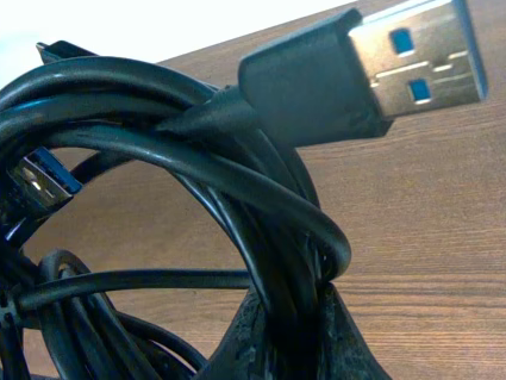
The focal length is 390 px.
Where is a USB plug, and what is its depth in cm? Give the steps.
Position in the image: (360, 70)
Edges: (249, 103), (475, 44)
Span in the image = sqrt((475 - 249)^2 + (103 - 44)^2) = 234 px
True span: about 3.9 cm
Depth = focal length * true span / span in the image = 390 * 3.9 / 234 = 6.5 cm
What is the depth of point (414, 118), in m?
0.43
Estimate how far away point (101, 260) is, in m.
0.52
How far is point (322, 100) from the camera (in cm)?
6.6
